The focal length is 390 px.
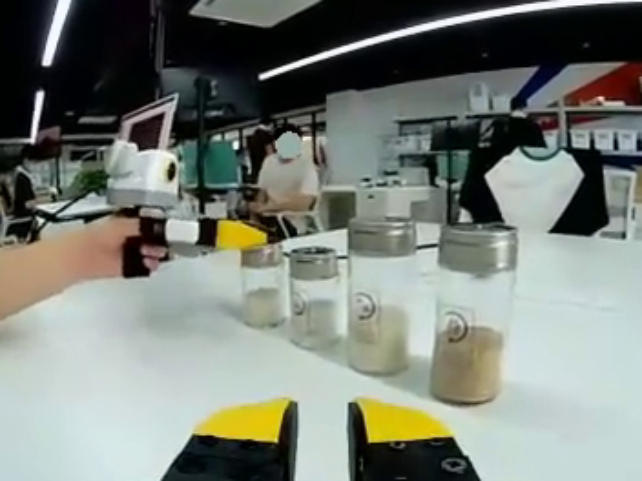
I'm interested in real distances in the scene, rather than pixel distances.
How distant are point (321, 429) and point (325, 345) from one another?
128 mm

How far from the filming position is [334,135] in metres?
5.561

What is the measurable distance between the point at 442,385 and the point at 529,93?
5.413 metres

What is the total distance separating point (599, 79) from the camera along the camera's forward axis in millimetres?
3670

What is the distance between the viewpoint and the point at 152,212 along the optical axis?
0.365 m

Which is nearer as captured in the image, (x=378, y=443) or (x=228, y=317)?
(x=378, y=443)

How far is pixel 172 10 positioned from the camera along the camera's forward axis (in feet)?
10.486

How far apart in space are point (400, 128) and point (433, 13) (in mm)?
1830

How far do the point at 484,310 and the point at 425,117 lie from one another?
5.331m

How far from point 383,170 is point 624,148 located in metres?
3.346

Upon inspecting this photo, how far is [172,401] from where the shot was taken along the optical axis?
0.251 meters

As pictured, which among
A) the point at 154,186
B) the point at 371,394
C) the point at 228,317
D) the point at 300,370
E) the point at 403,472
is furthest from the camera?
the point at 228,317

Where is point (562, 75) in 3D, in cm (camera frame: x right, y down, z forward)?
(321.8, -216.7, 404.6)

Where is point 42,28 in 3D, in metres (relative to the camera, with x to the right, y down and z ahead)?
(-2.928, -2.195, 2.788)

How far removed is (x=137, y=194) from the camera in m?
0.365

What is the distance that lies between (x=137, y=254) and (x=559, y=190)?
42.68 inches

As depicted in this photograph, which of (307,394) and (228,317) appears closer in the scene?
(307,394)

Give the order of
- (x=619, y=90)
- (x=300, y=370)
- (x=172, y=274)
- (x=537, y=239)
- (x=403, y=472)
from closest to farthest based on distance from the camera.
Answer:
1. (x=403, y=472)
2. (x=300, y=370)
3. (x=172, y=274)
4. (x=537, y=239)
5. (x=619, y=90)

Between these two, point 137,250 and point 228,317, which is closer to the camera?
point 137,250

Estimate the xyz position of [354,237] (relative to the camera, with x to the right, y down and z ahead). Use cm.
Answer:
(2.5, -0.2, 28.3)

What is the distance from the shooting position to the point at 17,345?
1.003 feet

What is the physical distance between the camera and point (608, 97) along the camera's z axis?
3.610 meters

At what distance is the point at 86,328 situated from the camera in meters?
0.374
